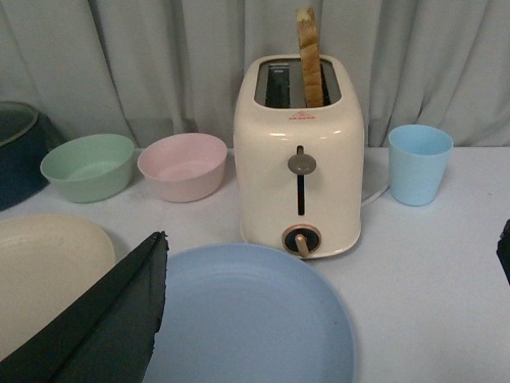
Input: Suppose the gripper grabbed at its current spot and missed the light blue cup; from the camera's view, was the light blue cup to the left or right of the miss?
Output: right
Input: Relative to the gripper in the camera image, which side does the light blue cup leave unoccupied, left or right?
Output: left
